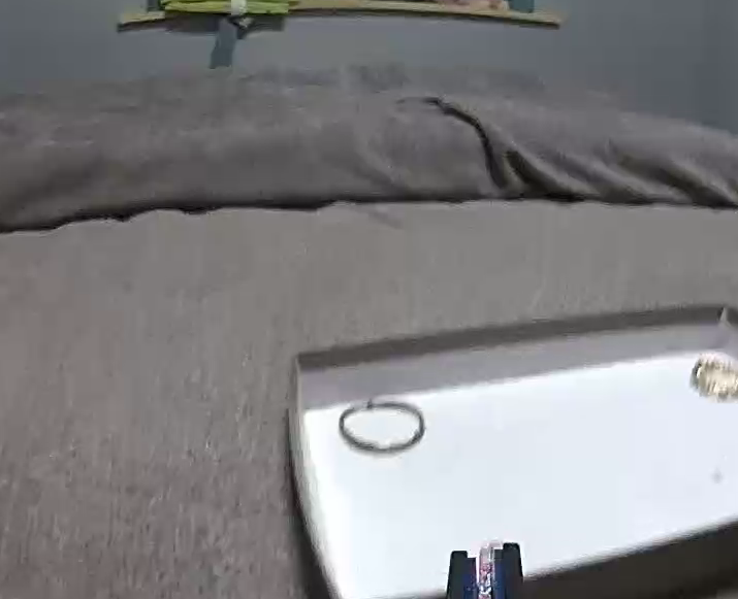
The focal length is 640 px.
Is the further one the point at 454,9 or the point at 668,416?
the point at 454,9

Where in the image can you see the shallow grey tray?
[323,548]

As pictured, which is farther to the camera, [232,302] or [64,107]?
[64,107]

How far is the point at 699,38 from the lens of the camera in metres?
2.339

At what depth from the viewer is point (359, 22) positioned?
219.7 centimetres

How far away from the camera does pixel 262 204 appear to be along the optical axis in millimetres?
770

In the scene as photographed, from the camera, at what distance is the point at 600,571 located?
186mm

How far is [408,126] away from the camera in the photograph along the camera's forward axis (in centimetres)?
81.9

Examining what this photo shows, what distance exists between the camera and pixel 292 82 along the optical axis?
1230 millimetres

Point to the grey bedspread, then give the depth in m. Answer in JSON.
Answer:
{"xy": [3, 559], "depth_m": 0.242}

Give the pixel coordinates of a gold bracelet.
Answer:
(723,380)

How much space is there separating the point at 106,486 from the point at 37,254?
0.467 m

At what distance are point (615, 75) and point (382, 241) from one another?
218.0 cm

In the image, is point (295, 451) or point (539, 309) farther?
point (539, 309)

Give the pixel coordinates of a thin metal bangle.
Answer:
[382, 427]

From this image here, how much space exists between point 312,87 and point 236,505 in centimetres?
107.4

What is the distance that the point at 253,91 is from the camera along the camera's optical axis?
1.165 meters

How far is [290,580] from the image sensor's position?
9.14 inches

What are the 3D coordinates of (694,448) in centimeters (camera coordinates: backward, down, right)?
(-29.3, 7.5, 16.8)

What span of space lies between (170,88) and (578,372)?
1.083 metres

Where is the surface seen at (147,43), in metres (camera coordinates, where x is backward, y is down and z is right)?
(-2.062, -0.929, -0.814)
